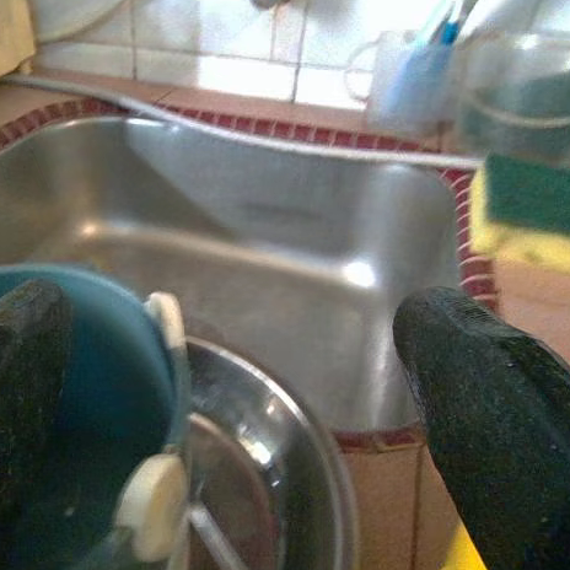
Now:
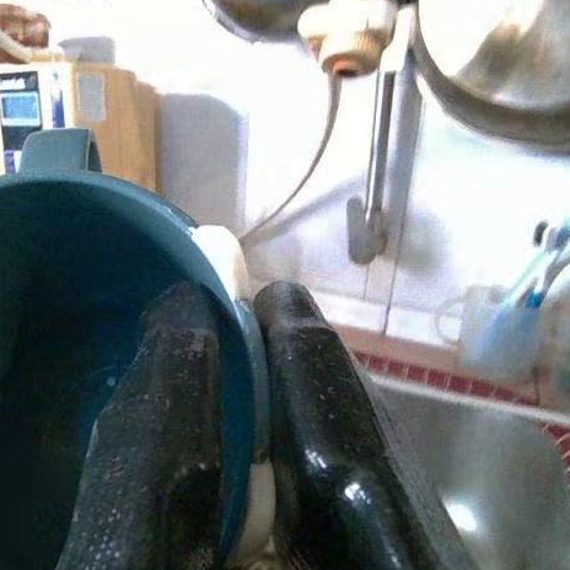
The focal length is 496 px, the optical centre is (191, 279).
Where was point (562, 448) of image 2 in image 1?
[455, 191]
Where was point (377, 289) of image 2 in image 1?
[285, 47]
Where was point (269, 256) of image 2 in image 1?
[163, 15]
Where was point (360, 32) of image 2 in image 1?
out of view
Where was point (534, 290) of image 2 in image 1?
[450, 20]
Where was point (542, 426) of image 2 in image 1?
[440, 173]
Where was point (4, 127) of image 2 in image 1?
out of view
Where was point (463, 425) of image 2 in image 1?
[366, 184]
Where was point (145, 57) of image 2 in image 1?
out of view
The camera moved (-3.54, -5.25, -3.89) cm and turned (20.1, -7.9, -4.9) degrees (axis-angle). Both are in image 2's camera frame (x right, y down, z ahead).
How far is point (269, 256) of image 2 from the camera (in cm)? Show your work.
Match in image 1: (163, 15)
Lens distortion: small
Without the rotation = (163, 15) rotated by (-20.1, 7.9, 4.9) degrees = (245, 211)
Shift in y = 211 - 256 = -45 px
Pixels from centre = 211 - 279 = -68 px
Depth = (focal length * move down - pixels from centre * move ahead) / shift = (496 * (-5.25) - (-68) * (-3.89)) / (-45) = (-2604 - 264.52) / (-45) = -2868.52 / (-45) = 63.7 cm
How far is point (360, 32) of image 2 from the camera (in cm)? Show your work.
Match in image 1: out of view, so can't triangulate
Depth: about 33.0 cm
